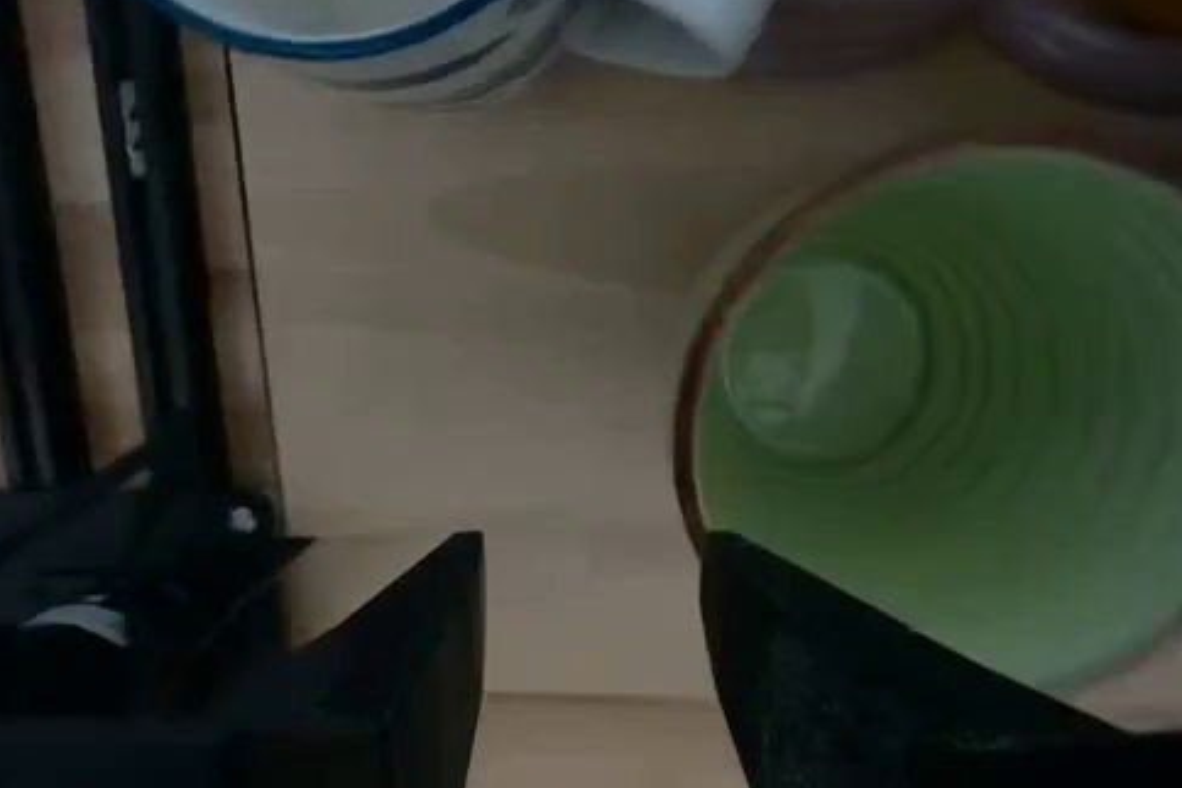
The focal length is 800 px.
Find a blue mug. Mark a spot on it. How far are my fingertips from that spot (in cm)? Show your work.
Where the fingertips would meet: at (605, 571), depth ≈ 11.0 cm
Blue mug: at (419, 45), depth ≈ 10.9 cm
Ahead = object depth - fingertip depth = 10.9 - 11.0 = -0.1 cm
Right of the fingertips ≈ -2.6 cm
Down from the fingertips ≈ -7.3 cm
Total distance = √(ahead² + right² + down²) = √((-0.1)² + (-2.6)² + (-7.3)²) = 7.7 cm
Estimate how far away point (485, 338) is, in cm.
22.1
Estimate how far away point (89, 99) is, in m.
0.258
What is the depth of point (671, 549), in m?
0.276
